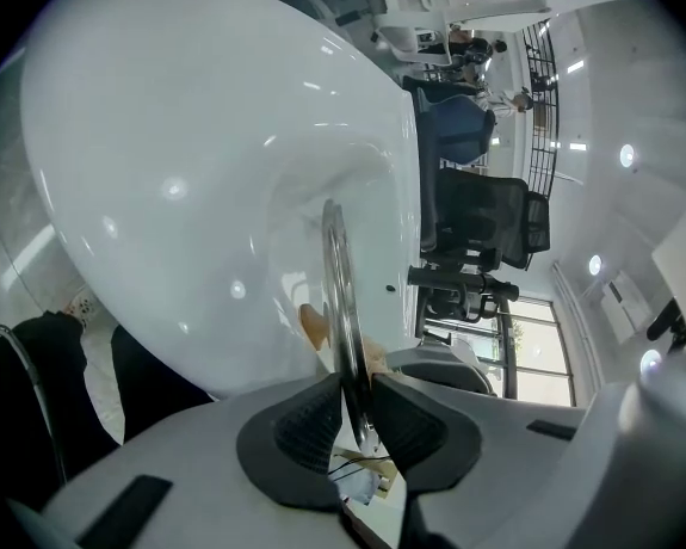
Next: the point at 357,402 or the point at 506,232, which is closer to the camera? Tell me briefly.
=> The point at 357,402 is closest.
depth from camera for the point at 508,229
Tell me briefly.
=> 740 mm, roughly.
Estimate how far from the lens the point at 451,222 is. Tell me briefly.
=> Estimated at 847 mm.
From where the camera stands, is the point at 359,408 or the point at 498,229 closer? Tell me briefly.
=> The point at 359,408 is in front.
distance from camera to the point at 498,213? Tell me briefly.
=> Depth: 752 mm.
